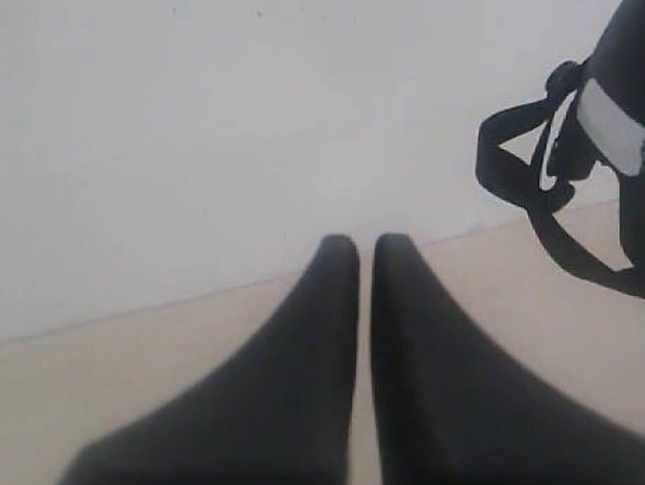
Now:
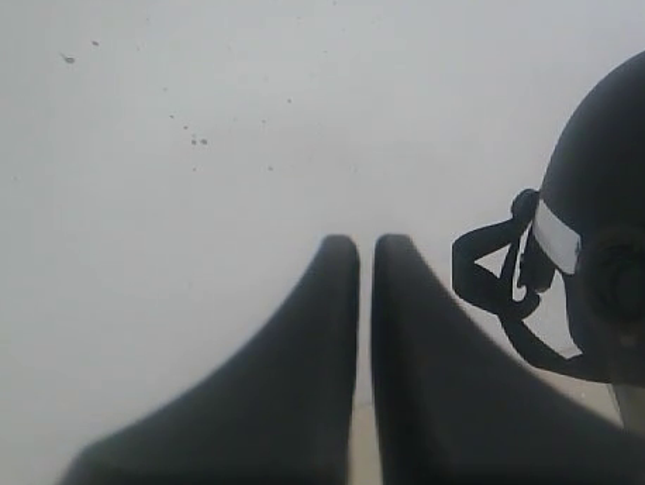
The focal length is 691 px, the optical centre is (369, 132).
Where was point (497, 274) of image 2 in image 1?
[527, 161]
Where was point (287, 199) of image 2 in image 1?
[278, 49]
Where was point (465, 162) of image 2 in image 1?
[475, 16]
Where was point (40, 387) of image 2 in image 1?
[13, 234]
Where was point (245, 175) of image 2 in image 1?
[231, 20]
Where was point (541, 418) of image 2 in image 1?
on the gripper
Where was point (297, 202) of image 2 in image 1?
[289, 52]
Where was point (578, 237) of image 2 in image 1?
out of view
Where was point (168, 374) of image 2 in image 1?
[149, 225]
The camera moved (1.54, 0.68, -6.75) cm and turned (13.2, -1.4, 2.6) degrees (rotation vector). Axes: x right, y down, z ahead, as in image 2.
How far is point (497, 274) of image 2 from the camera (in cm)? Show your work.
Match in image 1: (527, 161)
Lens distortion: small
Without the rotation = (527, 161) rotated by (-13.2, 1.4, -2.6) degrees = (556, 318)
Shift in x = 556 - 497 = 59 px
Pixels from centre = 556 - 369 = 187 px
Depth = (focal length · move right - pixels from centre · move ahead) / shift = (691 · 1.54 - 187 · (-6.75)) / 59 = (1064.14 - (-1262.25)) / 59 = 2326.39 / 59 = 39.4 cm
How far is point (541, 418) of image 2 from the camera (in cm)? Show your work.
Match in image 1: it moves with the camera, so can't triangulate
Depth by eye ≈ 6.3 cm
